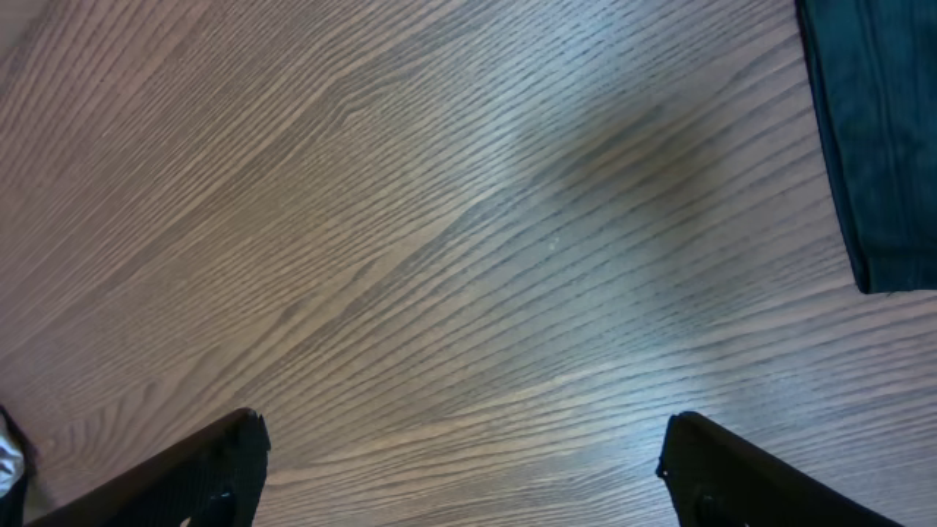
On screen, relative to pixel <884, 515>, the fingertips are higher.
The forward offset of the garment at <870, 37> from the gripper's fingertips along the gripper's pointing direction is 0.147m.
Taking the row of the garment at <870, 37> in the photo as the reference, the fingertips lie below it.
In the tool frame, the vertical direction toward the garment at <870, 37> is up.
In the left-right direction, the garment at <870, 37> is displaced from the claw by 0.168m to the right.
